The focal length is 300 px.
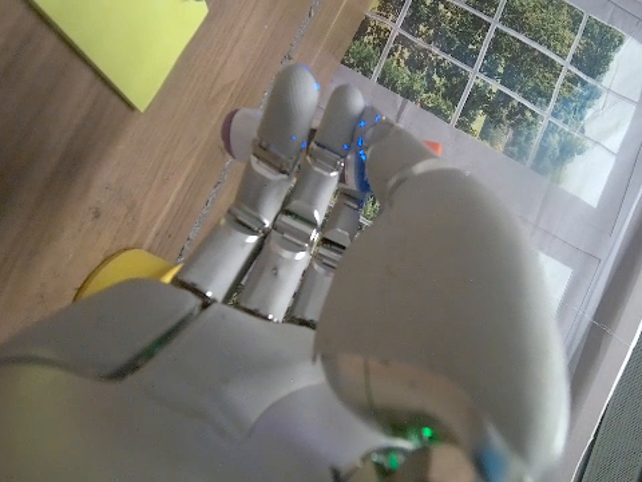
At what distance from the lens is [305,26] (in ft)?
1.260

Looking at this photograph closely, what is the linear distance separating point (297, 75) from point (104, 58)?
0.115m

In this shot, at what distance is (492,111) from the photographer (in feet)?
2.073

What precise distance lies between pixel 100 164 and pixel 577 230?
82.8 cm

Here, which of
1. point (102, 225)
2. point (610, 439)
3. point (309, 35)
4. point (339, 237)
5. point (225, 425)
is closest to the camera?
point (225, 425)

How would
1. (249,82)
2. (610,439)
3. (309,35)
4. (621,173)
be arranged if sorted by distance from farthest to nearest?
(610,439)
(621,173)
(309,35)
(249,82)

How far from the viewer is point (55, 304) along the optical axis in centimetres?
21.6

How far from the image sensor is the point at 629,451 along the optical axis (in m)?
0.936

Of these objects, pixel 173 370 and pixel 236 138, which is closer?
pixel 173 370

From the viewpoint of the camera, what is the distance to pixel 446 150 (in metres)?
0.627

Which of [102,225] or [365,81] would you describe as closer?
[102,225]

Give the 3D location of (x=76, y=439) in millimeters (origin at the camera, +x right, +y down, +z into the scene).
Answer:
(-35, 27, 49)

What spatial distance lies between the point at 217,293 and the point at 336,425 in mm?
52

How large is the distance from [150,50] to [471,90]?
0.661 m

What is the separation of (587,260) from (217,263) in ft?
2.709

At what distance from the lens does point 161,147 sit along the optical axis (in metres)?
0.239

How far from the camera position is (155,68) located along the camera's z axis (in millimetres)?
192

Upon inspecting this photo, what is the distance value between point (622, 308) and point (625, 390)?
0.722 m

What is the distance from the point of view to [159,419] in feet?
0.174

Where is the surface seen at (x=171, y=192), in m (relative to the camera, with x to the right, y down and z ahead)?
(-0.124, -0.038, 0.278)

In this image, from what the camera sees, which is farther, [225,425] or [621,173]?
[621,173]

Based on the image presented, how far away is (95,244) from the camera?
22.3 cm

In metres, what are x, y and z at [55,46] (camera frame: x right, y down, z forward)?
(-0.108, -0.075, 0.145)
